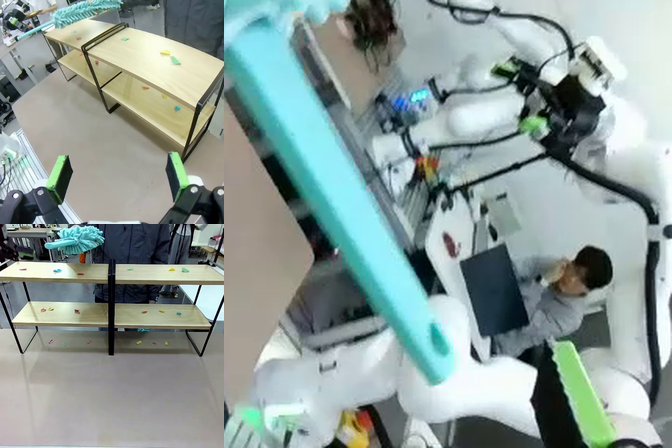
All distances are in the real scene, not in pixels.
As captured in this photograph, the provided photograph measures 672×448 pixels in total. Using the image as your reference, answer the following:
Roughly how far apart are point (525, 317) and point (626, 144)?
1410 mm

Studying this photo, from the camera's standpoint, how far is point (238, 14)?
0.574ft

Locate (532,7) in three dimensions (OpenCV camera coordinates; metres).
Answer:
(0.523, -1.282, 3.196)

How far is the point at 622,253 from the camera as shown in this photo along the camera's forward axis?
3.755 metres

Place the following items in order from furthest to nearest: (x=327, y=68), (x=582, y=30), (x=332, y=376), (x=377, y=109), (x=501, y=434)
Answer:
(x=501, y=434) > (x=582, y=30) > (x=377, y=109) > (x=327, y=68) > (x=332, y=376)

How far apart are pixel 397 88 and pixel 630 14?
155.8cm

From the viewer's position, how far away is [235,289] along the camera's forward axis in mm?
816

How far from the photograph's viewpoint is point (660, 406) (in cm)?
316.8

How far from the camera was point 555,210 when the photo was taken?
141.84 inches

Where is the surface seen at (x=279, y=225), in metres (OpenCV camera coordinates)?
(-0.302, 0.003, 0.991)

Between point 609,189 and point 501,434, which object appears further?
point 501,434

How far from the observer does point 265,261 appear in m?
0.914

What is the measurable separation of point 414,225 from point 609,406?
1.377 meters

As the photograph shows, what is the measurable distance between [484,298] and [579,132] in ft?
5.046

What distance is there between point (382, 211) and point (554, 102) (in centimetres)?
129.1

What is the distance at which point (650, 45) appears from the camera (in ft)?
10.455

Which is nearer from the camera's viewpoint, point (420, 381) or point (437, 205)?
point (420, 381)

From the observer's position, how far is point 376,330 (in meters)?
2.278

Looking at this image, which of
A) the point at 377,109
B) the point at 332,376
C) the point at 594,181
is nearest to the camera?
the point at 594,181

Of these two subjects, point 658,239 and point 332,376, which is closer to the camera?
point 658,239

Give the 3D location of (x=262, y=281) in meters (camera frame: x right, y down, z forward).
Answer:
(-0.300, 0.095, 0.883)

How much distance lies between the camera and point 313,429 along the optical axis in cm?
98.7

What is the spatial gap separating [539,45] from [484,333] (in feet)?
3.755
